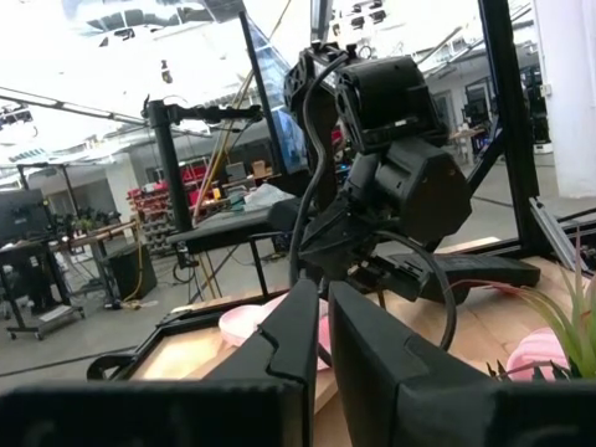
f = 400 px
Seen from the camera, the point at (527, 148) lies at a depth of 67 cm.
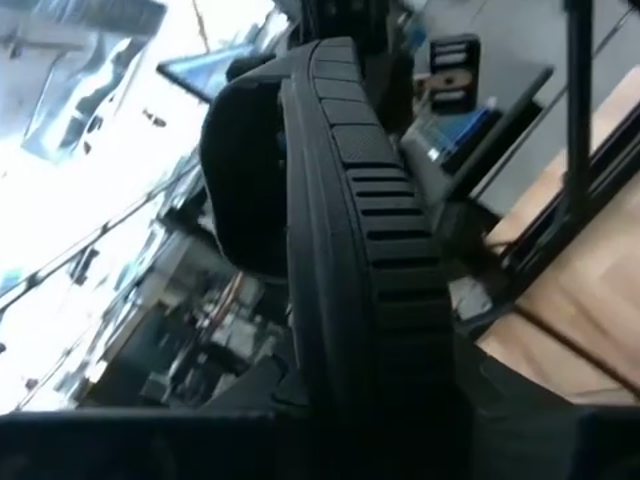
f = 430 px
Seen from the camera, the point at (394, 330) lies at a depth of 6 cm.
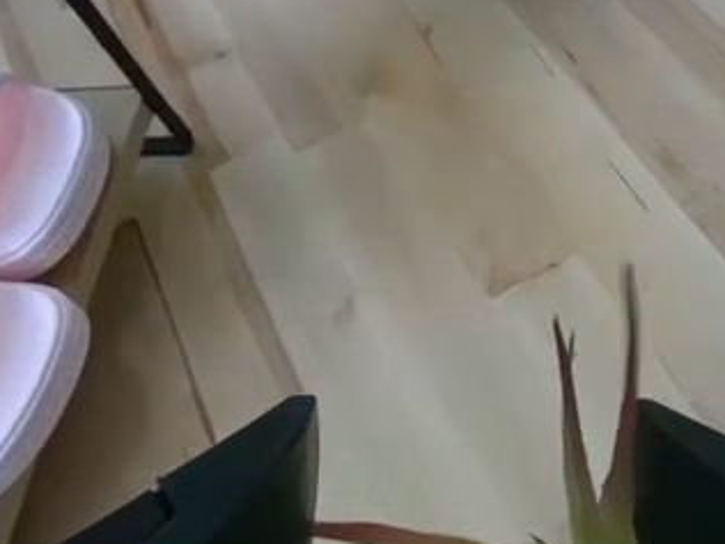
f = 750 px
Seen from the camera, the point at (242, 389) lies at a depth of 34 cm.
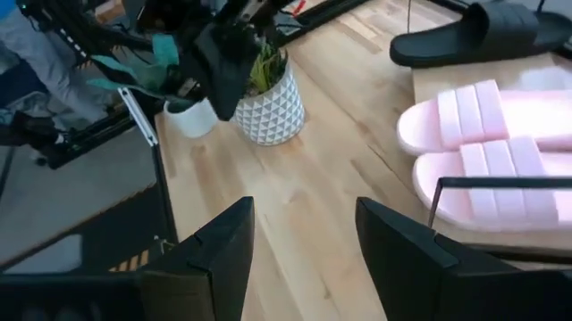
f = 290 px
Seen from the camera, the point at (281, 62) lies at a depth of 48 cm.
